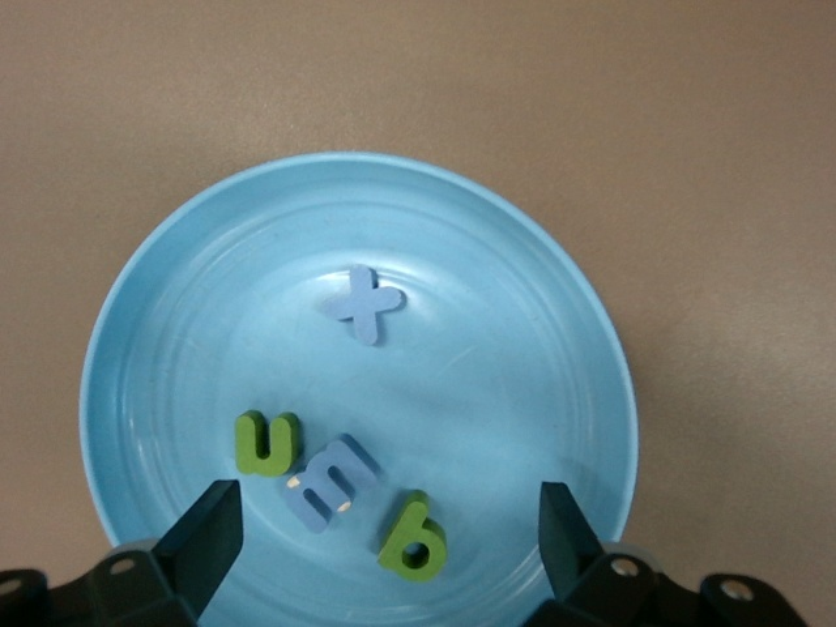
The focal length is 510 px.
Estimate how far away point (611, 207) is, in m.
0.186
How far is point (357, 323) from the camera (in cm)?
18.9
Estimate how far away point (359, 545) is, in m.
0.203
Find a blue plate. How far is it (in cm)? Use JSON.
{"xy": [495, 391], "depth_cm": 19.2}
